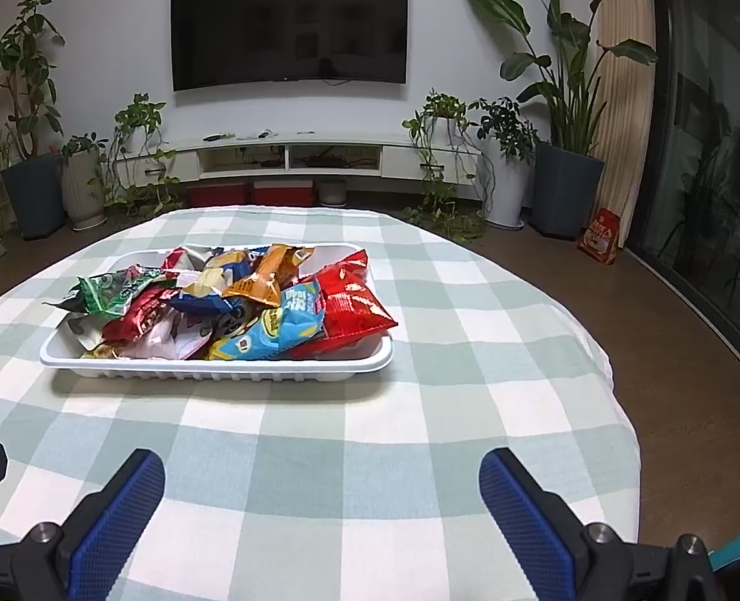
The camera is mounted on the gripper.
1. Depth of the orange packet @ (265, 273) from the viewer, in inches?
10.9 in
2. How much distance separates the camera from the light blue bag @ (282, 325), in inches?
9.9 in
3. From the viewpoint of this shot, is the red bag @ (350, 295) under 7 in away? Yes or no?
no
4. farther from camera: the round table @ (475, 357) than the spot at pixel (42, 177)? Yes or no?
no
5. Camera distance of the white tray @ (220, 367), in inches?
9.1 in
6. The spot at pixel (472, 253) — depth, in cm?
48.7 cm
